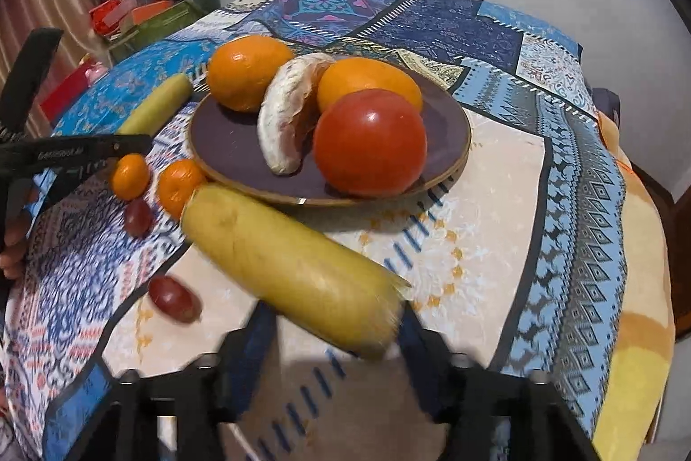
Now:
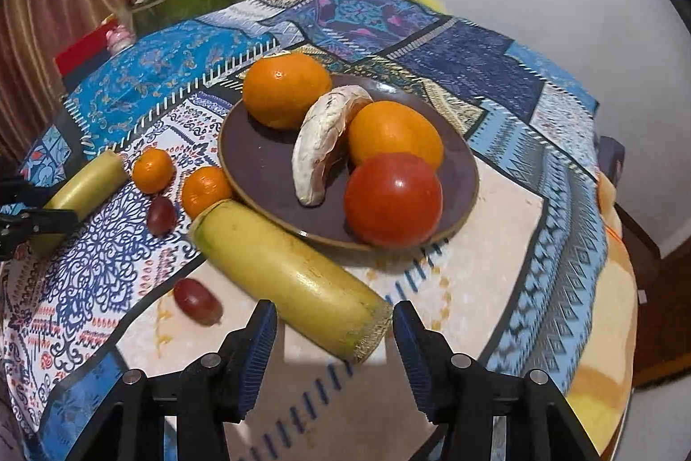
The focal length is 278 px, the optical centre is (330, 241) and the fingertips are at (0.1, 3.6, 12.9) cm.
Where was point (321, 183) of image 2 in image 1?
[293, 147]
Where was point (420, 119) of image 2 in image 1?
[393, 70]
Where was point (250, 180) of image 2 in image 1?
[221, 161]
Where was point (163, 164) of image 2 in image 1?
[137, 168]
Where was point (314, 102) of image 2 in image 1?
[276, 73]
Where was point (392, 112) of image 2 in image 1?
[359, 67]
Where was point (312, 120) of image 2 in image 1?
[274, 87]
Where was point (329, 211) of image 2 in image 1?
[306, 176]
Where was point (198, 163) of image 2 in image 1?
[173, 161]
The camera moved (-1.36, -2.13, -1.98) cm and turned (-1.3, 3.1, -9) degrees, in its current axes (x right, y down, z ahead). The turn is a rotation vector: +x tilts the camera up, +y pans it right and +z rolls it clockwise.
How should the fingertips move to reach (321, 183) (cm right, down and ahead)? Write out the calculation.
In image 1: (293, 147)
Lens distortion: small
Without the rotation = (293, 147) rotated by (1.3, -3.1, 9) degrees = (293, 133)
Parallax in y = 133 - 183 = -50 px
Pixels from centre = 133 - 241 = -108 px
Depth = (focal length * move down - pixels from centre * move ahead) / parallax = (278 * (-2.13) - (-108) * (-1.98)) / (-50) = (-592.14 - 213.84) / (-50) = -805.98 / (-50) = 16.1 cm
Right of the camera = (x - centre x) * depth / focal length = (321 - 330) * 16.1 / 278 = -0.5 cm
Down from the camera = (y - centre y) * depth / focal length = (183 - 241) * 16.1 / 278 = -3.4 cm
Offset = (right, down, depth) - fingertips = (-0.5, -3.4, 16.1) - (0.1, 3.6, 12.9) = (-0.6, -7.0, 3.2) cm
Would the fingertips close on that exact spot? no
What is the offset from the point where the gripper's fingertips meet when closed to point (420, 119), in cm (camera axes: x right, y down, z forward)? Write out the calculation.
In image 1: (393, 70)
Lens distortion: too large to triangulate
Depth by eye: about 15.5 cm
Right of the camera: about 5.6 cm
Down from the camera: about -7.6 cm
Offset = (right, down, depth) - fingertips = (5.6, -7.6, 15.5) - (0.1, 3.6, 12.9) = (5.5, -11.2, 2.6) cm
Would the fingertips close on that exact spot? no
